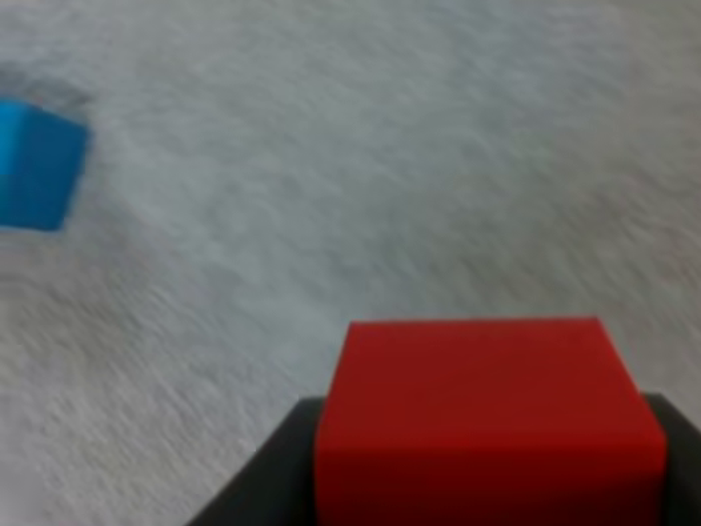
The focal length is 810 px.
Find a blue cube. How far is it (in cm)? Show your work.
Position in the image: (43, 145)
Opposite edges: (44, 112), (44, 229)
Size in the image = 229 - 112 = 117 px
True size ≈ 3.9 cm
Depth = focal length · true size / size in the image = 810 · 3.9 / 117 = 27.0 cm
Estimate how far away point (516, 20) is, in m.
0.272
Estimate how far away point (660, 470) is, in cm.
10.0
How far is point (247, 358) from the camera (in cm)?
27.6
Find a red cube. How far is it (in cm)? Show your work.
Position in the image: (475, 437)
Opposite edges: (316, 438), (664, 438)
Size in the image = 664 - 316 = 348 px
True size ≈ 4.2 cm
Depth = focal length · true size / size in the image = 810 · 4.2 / 348 = 9.8 cm
